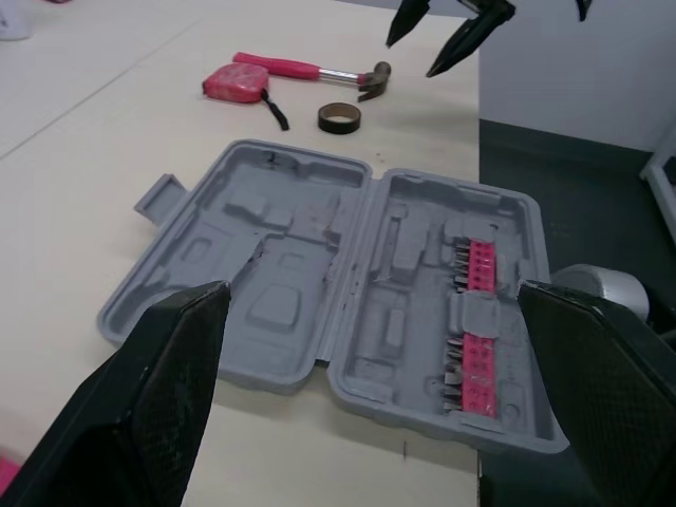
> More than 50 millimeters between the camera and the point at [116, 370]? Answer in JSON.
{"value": true}
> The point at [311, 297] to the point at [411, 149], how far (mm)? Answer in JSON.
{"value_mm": 203}
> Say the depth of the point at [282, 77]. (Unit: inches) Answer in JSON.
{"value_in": 18.9}
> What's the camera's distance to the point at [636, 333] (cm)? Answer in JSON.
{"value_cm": 6.9}
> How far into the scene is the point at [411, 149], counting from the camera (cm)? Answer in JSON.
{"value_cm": 39.4}
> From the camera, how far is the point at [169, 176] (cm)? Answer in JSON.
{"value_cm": 28.0}
